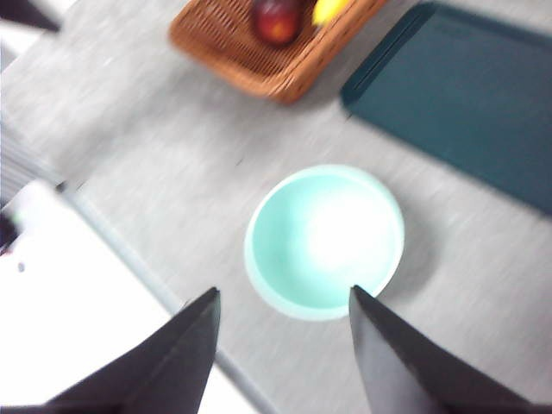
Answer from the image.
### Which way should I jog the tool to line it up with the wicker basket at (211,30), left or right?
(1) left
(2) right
1

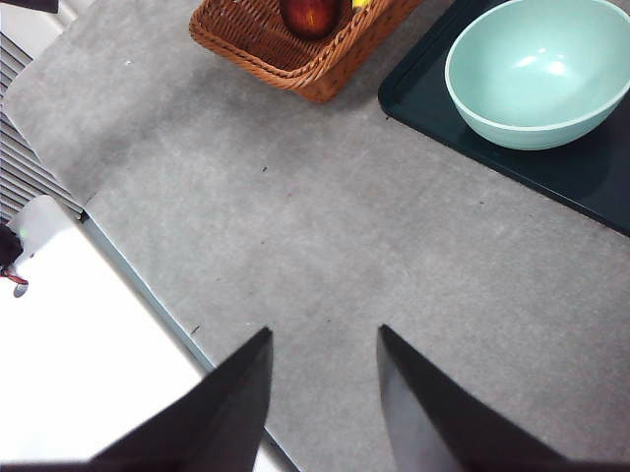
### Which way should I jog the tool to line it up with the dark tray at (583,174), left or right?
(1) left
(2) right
2

